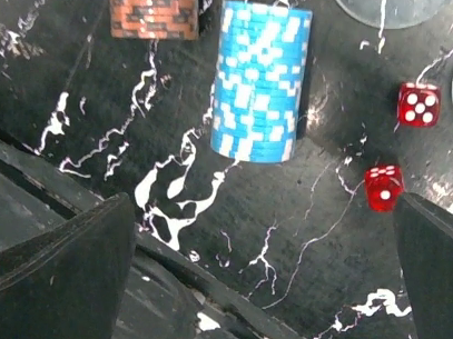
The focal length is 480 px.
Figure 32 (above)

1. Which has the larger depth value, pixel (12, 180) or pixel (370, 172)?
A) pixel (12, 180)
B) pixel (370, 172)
A
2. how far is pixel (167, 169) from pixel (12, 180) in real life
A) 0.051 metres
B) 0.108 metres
B
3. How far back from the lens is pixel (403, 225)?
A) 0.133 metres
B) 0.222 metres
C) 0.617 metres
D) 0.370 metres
A
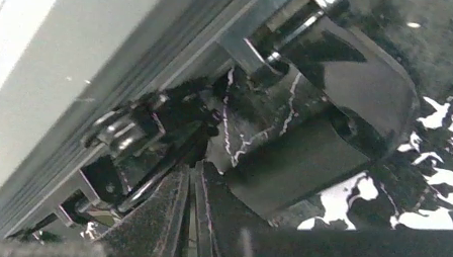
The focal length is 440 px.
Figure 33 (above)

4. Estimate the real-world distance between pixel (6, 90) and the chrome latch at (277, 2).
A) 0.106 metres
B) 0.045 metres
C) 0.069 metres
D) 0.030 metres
C
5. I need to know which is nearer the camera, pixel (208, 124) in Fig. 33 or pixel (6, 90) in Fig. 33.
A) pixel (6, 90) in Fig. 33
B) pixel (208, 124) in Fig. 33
A
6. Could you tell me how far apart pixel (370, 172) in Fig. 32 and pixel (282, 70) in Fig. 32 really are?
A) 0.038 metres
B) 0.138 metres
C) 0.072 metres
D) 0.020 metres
C
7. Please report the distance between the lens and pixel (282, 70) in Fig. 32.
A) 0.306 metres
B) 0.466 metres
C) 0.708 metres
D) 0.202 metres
D
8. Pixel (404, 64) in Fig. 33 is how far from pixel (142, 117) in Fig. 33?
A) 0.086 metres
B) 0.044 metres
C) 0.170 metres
A
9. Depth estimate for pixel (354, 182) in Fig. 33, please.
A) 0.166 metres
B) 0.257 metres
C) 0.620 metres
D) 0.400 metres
A
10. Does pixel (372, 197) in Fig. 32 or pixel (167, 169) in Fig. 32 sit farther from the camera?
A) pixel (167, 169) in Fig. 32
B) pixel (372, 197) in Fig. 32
A
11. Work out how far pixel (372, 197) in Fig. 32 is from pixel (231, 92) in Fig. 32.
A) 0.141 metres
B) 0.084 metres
B
